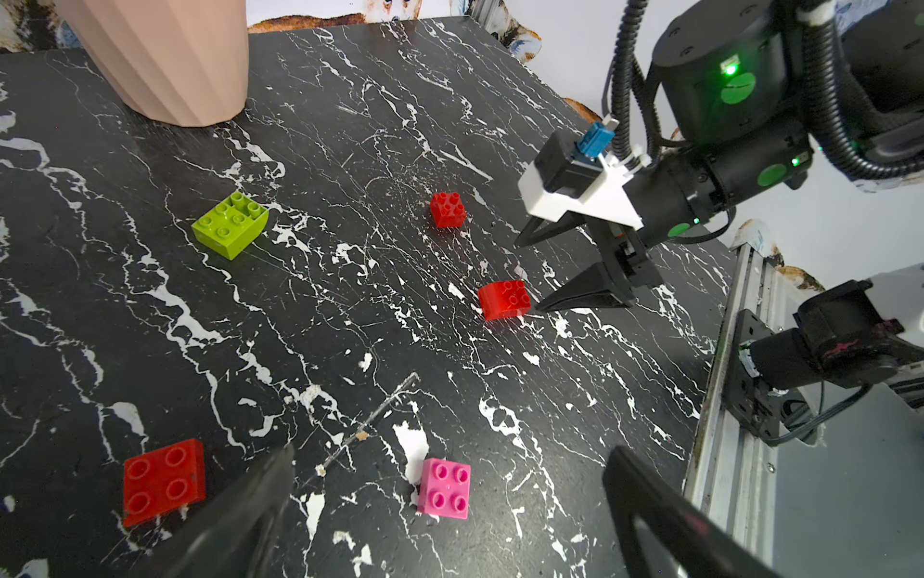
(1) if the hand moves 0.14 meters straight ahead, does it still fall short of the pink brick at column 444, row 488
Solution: No
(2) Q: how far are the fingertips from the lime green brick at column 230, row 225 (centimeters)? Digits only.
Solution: 26.5
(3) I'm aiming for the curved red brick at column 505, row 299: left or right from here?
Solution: right
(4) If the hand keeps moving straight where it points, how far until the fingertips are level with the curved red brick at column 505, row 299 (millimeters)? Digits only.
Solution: 213
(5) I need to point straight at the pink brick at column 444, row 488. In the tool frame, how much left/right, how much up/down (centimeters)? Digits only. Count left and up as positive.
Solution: (+0.4, -13.6)
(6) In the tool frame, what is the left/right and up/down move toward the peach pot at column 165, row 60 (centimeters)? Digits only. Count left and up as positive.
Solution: (+22.7, +12.0)
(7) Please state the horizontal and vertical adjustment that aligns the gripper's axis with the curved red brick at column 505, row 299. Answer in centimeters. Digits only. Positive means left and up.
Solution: (-5.3, -6.8)
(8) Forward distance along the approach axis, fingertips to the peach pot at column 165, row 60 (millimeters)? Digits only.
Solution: 242
